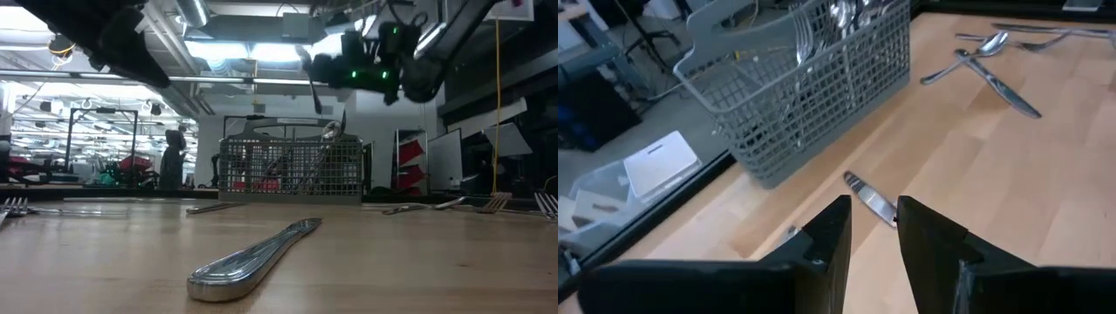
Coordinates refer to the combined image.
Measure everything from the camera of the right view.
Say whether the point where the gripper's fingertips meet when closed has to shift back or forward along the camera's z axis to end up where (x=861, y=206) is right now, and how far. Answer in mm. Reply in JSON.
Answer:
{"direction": "forward", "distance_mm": 224}

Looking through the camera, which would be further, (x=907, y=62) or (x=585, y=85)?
(x=585, y=85)

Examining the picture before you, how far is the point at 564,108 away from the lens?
208.7 cm

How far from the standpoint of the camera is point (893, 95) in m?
0.477

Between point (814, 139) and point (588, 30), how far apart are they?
116.16 inches

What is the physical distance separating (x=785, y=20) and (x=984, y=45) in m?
0.351

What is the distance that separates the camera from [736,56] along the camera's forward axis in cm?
36.8

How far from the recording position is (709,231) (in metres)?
0.355

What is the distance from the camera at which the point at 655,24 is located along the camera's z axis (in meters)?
3.701

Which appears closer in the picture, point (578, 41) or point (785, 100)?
point (785, 100)

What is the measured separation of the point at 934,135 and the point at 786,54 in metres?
0.239

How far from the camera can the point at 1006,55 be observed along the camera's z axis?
1.612 ft

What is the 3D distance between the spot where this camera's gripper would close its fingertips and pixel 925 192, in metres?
0.238

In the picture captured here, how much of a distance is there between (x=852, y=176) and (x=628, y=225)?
0.990 ft

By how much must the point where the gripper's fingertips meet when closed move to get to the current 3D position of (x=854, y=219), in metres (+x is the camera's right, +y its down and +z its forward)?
(0.007, 0.049, 0.213)

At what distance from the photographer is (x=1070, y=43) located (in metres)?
0.476

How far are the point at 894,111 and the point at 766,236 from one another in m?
0.267

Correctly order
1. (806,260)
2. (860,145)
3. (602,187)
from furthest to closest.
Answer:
(602,187), (860,145), (806,260)

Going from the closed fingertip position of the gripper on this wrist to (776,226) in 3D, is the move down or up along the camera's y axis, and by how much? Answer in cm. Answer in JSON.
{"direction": "down", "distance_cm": 6.1}

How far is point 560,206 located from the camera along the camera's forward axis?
4.503 ft

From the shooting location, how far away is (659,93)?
2744mm

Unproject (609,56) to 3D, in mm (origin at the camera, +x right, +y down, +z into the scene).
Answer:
(-1952, -878, 2363)

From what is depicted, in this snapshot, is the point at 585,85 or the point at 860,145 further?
the point at 585,85

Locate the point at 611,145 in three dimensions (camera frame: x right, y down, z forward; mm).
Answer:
(-1861, -121, 2279)

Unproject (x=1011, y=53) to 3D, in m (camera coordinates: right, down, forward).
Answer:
(0.301, -0.187, 0.491)

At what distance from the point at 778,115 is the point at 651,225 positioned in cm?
22.8

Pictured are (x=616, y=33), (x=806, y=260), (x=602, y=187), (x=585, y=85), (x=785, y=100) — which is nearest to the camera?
(x=806, y=260)
